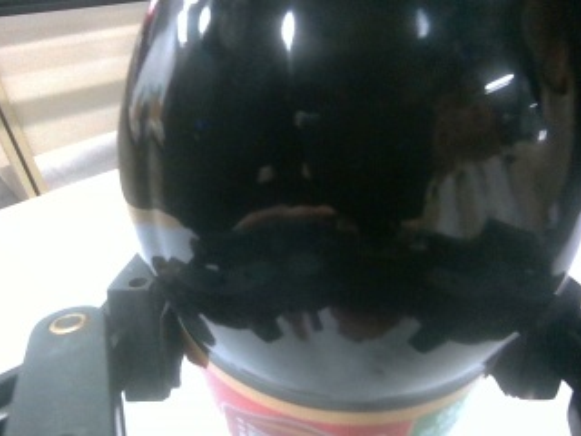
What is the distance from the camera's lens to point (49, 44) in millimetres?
1169

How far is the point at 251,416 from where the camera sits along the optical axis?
0.265 feet

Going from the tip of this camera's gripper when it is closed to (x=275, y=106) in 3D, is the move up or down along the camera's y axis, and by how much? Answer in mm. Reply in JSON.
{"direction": "up", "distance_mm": 21}

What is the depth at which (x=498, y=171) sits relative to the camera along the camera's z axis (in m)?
0.049

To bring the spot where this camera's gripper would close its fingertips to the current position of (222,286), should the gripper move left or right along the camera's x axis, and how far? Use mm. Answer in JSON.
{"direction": "left", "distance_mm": 19}

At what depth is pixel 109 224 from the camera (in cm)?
29.6

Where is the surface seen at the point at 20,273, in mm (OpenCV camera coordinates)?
(-176, 36, 254)

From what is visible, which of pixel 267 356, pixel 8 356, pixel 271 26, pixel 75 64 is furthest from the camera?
pixel 75 64

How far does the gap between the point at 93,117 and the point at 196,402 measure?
1.397 metres

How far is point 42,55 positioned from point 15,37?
0.078 meters

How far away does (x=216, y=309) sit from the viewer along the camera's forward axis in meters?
0.063

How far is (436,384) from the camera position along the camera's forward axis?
0.222 feet

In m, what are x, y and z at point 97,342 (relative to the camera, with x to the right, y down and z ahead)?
(-0.035, 0.022, 0.070)

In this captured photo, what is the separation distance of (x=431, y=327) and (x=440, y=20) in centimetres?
4.0

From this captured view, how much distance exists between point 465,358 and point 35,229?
345mm

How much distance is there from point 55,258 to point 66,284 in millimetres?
29

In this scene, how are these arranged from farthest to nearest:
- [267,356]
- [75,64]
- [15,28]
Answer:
[75,64] > [15,28] > [267,356]

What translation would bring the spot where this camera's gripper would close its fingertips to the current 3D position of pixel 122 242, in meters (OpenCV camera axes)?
(-0.129, 0.010, 0.166)

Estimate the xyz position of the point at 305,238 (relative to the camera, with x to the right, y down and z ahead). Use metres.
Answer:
(0.002, 0.003, 0.051)

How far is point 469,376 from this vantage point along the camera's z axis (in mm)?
70

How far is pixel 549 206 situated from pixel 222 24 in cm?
4.8

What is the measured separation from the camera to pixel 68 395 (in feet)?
0.192

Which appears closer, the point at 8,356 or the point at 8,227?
the point at 8,356

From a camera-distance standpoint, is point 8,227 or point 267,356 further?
point 8,227

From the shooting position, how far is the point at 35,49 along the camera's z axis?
1.147 m

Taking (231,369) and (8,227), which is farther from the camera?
(8,227)

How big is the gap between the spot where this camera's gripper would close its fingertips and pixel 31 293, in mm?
215
